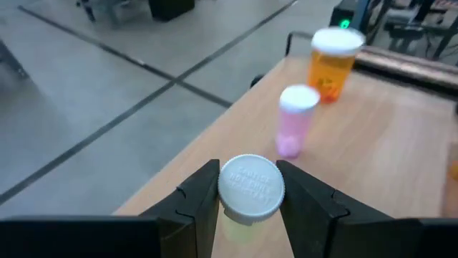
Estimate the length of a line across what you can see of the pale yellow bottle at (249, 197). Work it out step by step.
True size ~ 2.4 cm
Opposite edges: (221, 201), (283, 194)
Size in the image = sqrt((283 - 221)**2 + (201 - 194)**2) = 62 px
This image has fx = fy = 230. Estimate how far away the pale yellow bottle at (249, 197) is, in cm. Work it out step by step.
Distance from the camera = focal length * true size / size in the image = 230 * 2.4 / 62 = 8.9 cm
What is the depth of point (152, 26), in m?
2.807
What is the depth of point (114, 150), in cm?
144.9
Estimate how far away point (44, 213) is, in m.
1.171
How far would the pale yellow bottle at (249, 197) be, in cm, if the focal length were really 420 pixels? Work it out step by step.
Distance from the camera = focal length * true size / size in the image = 420 * 2.4 / 62 = 16.3 cm
